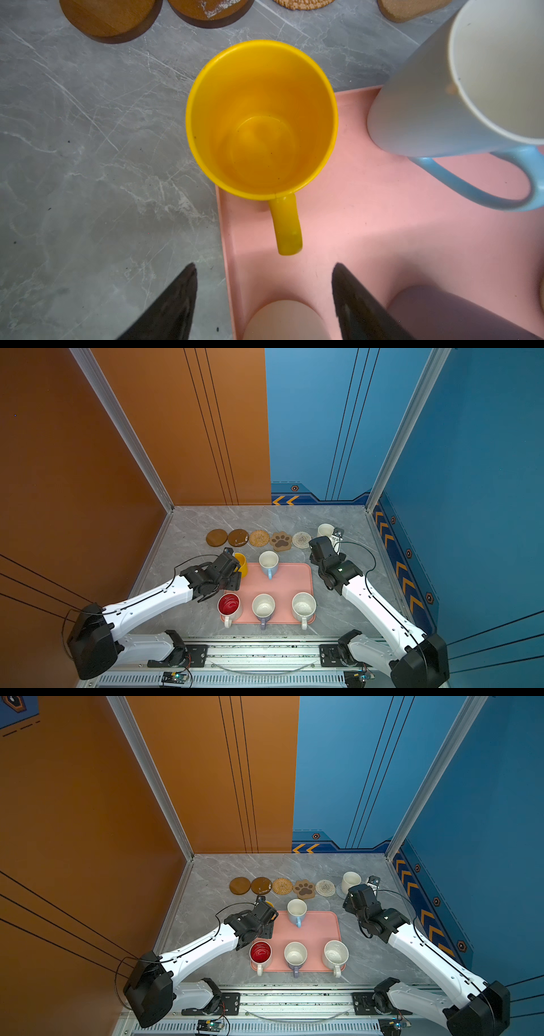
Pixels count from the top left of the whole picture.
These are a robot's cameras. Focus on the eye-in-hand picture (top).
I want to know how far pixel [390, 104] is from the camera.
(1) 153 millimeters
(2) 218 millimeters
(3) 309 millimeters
1
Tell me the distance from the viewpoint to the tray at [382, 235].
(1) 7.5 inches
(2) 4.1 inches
1
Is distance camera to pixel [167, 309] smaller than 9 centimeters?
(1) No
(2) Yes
2
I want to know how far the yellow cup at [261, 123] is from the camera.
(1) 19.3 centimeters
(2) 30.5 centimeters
1
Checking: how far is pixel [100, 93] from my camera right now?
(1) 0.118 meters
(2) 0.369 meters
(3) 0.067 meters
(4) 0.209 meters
4
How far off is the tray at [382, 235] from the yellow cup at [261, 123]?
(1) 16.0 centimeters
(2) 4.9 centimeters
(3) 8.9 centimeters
1
